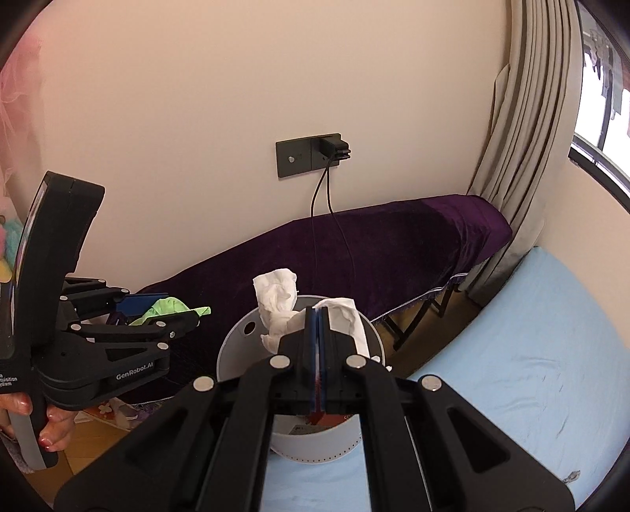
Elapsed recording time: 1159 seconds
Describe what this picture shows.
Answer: Two black hand-held grippers are near a pale bin with crumpled white material in it, with a dark purple covered board, a light blue padded surface, a wall socket and a grey curtain around them.
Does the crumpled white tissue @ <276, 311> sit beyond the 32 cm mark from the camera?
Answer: no
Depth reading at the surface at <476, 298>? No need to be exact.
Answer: 116 cm
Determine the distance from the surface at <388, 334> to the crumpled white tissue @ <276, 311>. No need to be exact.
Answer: 105 cm
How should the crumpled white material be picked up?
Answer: Pinch it gently to avoid tearing
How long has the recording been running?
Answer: It has been running for 1159 seconds.
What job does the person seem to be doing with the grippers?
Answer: Putting items into a bin
